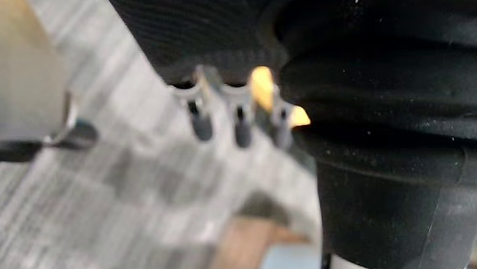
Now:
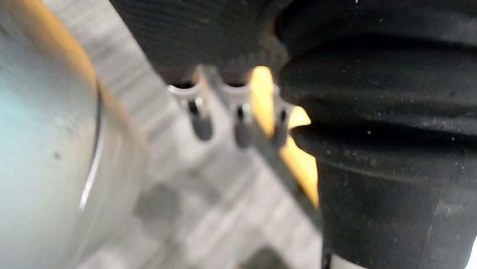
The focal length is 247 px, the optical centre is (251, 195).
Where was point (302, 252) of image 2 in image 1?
[292, 189]
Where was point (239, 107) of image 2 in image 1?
on the gripper
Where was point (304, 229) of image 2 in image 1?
[289, 168]
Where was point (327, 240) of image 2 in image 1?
on the gripper
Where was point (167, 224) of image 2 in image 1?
[152, 187]
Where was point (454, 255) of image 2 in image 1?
on the gripper
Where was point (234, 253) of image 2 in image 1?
[226, 203]
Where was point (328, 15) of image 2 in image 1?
on the gripper
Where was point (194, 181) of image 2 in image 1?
[166, 139]
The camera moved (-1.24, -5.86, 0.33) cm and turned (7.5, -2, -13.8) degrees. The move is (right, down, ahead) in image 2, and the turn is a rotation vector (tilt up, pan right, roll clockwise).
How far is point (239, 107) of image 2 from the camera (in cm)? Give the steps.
Match in image 1: it moves with the camera, so can't triangulate
Depth by eye ≈ 13.7 cm
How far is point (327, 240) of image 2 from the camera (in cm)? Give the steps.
Match in image 1: it moves with the camera, so can't triangulate
Depth by eye ≈ 7.1 cm
